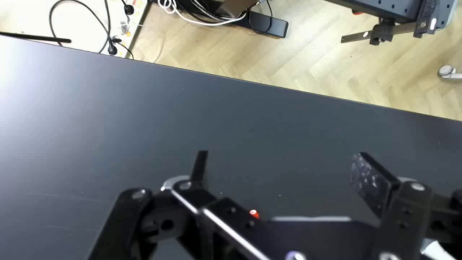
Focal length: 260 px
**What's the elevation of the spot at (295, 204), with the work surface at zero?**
around 0.0 in

